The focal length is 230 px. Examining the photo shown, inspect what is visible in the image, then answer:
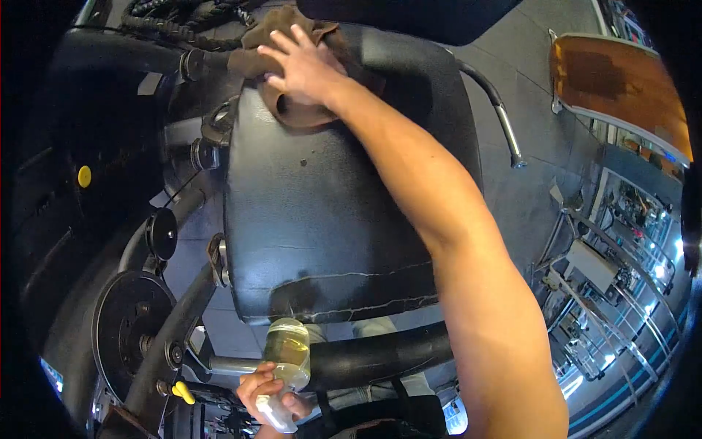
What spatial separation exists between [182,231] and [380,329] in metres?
0.908

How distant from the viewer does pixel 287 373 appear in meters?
0.242

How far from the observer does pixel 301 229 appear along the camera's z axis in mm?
325

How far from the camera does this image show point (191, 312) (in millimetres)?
388

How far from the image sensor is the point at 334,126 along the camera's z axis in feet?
1.052

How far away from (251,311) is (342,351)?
37.4 centimetres

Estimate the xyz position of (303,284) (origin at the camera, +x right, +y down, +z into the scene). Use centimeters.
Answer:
(-8.1, 10.3, 33.9)

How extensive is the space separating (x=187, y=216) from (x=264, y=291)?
768 millimetres

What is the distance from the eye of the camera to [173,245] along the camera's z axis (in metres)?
0.412

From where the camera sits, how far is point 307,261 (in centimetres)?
33.4

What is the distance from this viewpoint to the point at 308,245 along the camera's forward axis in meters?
0.331

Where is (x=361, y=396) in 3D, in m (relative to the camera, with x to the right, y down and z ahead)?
(0.015, 0.416, 0.407)

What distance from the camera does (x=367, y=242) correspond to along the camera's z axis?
0.354 m

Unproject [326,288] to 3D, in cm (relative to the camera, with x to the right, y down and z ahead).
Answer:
(-4.6, 11.2, 35.0)

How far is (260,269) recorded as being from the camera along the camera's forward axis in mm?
321
